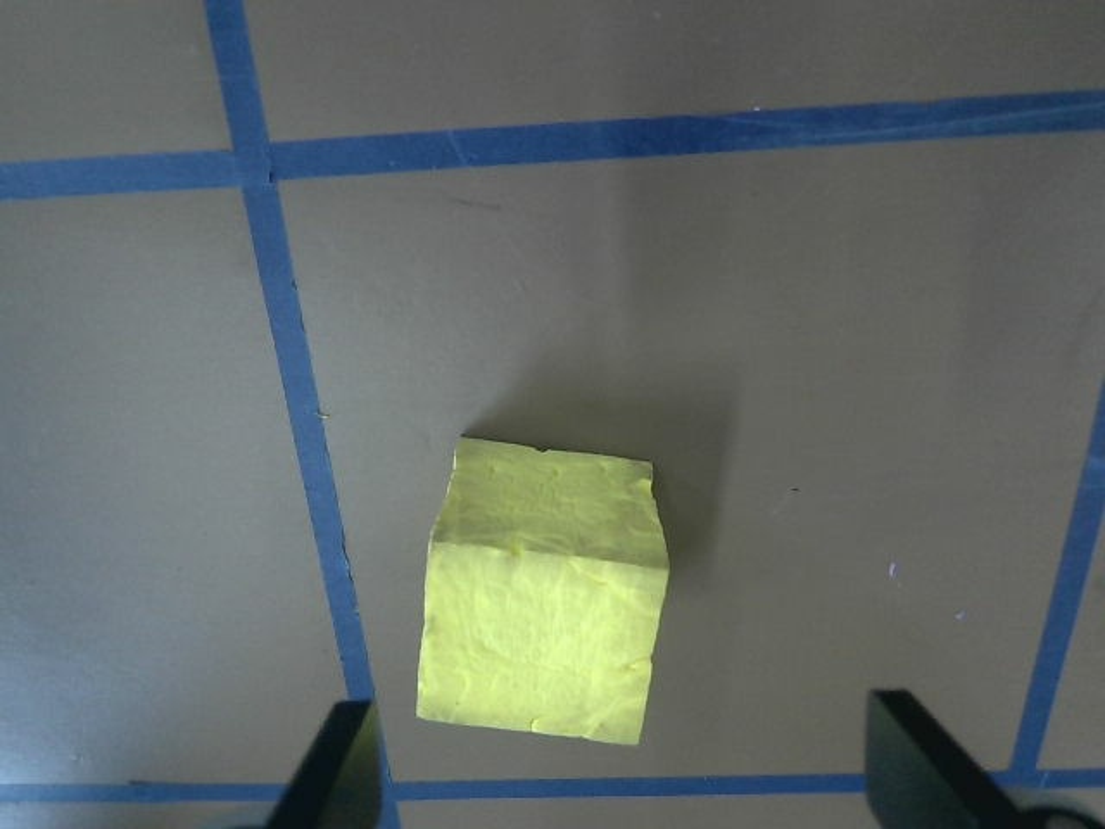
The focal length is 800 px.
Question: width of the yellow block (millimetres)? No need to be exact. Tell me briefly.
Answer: 60 mm wide.

